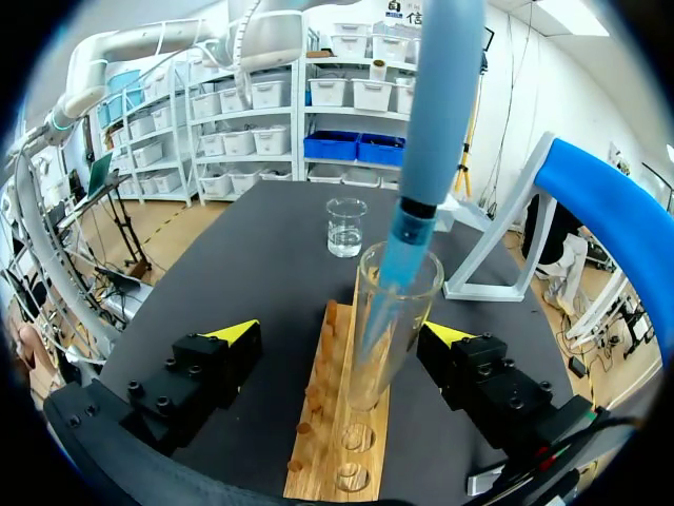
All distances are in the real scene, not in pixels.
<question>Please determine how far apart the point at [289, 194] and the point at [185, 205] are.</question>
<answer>2352 millimeters.</answer>
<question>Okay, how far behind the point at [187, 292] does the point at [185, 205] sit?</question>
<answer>1862 millimeters.</answer>
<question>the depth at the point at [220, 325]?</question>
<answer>251 millimeters.</answer>
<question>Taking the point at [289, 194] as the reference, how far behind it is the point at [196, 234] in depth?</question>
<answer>1124 millimeters.</answer>
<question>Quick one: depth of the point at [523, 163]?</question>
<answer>1782 millimeters.</answer>
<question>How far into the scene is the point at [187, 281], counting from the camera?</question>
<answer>303 millimeters.</answer>
